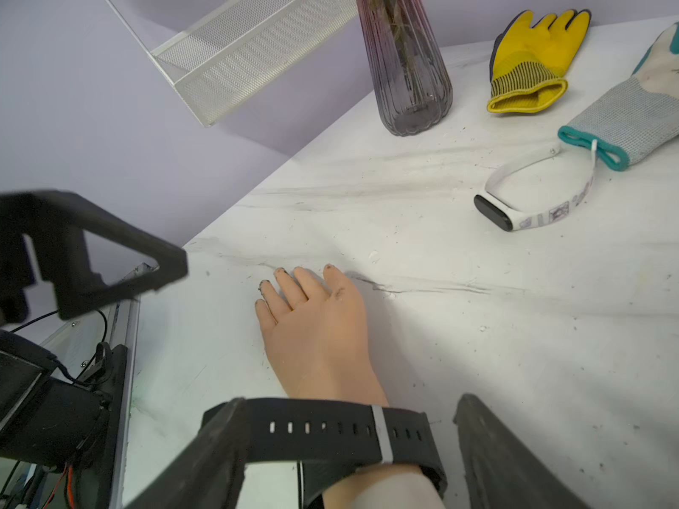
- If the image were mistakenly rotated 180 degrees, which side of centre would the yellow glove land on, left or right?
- Left.
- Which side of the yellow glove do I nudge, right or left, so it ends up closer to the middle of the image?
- Right.
